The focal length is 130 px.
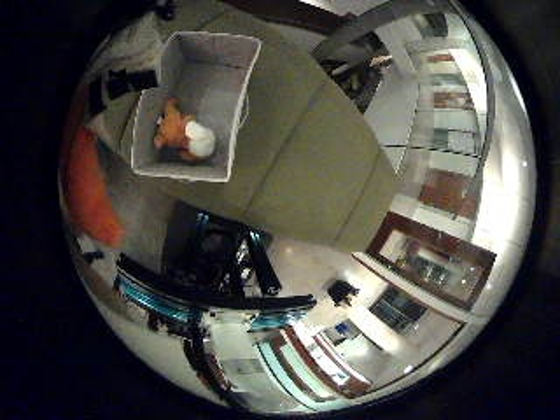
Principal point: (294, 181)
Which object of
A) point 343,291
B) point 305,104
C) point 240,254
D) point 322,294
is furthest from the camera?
point 322,294

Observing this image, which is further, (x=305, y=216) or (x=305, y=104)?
(x=305, y=216)

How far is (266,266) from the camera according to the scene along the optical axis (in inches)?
15.23

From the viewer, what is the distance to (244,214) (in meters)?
0.460

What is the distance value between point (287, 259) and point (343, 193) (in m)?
0.976

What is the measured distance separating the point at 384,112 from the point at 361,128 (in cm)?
339.6

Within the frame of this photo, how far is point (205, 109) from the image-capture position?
31.0 cm

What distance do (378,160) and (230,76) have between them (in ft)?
3.012

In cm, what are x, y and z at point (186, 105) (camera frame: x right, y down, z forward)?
(-32.3, -21.4, 27.8)

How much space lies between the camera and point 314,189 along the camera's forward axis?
22.77 inches

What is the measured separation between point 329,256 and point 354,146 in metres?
1.482

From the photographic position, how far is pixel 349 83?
385.4cm

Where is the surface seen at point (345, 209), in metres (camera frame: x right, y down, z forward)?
(0.288, 0.177, 0.714)

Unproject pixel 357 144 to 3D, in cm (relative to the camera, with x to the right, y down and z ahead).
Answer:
(33.6, -18.4, 65.4)

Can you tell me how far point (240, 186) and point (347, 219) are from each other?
0.638m

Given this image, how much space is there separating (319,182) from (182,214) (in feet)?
2.063

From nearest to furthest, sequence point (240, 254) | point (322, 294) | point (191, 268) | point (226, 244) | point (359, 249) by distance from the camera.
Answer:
point (191, 268) < point (226, 244) < point (240, 254) < point (359, 249) < point (322, 294)

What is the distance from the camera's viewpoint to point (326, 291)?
1725 mm

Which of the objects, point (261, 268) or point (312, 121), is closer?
point (261, 268)

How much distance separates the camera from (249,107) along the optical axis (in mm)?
386

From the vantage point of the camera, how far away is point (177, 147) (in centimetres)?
27.5

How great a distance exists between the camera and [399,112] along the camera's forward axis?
2450 mm

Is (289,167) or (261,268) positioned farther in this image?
(289,167)
